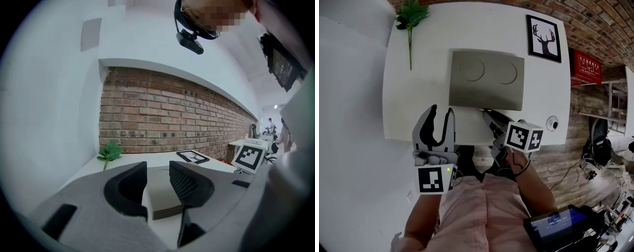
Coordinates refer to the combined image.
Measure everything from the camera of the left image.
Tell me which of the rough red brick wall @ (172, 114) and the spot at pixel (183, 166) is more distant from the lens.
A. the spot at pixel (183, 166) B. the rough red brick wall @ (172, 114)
B
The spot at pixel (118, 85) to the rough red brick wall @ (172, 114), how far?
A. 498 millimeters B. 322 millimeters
A
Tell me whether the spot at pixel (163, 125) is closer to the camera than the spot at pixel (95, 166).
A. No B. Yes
A
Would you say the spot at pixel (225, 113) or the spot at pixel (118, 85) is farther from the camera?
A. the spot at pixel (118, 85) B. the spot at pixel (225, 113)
B
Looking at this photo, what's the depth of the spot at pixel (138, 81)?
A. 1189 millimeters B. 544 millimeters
B
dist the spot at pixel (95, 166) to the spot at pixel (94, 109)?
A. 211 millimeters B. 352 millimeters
B
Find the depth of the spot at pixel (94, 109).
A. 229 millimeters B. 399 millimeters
B
